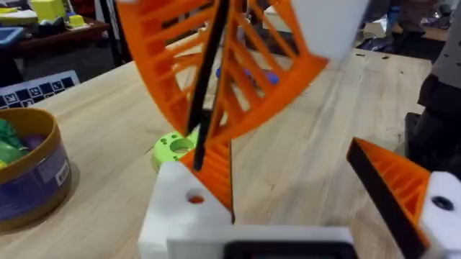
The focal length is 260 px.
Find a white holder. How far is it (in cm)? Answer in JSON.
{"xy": [183, 215], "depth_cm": 9.9}
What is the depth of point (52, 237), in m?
0.31
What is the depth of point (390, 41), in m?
1.52
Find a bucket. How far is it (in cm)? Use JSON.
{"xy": [29, 173], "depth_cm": 28.9}
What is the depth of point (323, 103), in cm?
57.5
